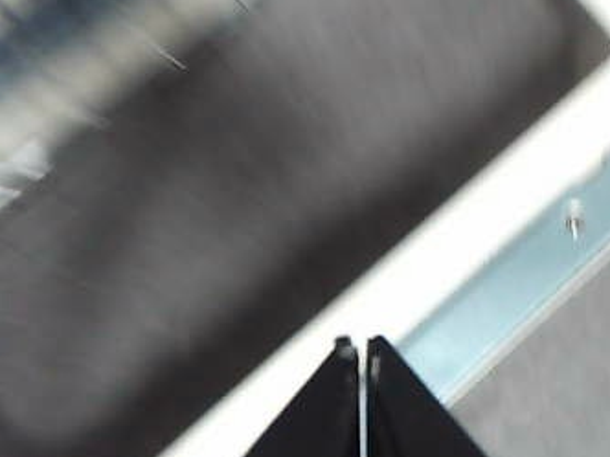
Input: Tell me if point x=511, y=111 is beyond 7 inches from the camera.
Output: Yes.
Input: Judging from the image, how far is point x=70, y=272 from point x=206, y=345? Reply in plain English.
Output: Around 2.0 inches.
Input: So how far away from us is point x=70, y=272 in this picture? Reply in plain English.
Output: 11.0 inches.
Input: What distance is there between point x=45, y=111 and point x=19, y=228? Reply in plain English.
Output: I get 1.6 inches.
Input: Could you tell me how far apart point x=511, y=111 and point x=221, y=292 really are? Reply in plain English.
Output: ~4.7 inches
